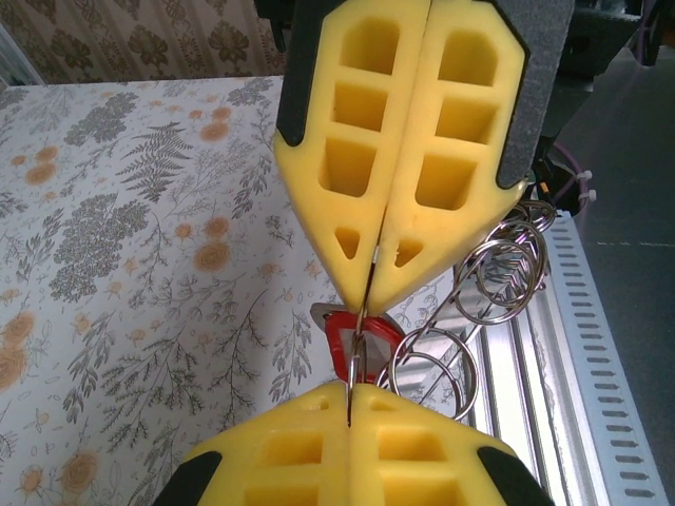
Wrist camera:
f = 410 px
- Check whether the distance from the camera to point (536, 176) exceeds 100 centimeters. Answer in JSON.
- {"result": false}
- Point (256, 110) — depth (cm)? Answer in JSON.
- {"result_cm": 59.6}
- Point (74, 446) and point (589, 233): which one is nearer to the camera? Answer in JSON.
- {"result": "point (74, 446)"}
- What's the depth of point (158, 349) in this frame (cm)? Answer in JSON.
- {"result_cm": 38.7}
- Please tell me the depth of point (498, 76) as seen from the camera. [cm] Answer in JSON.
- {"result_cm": 7.8}
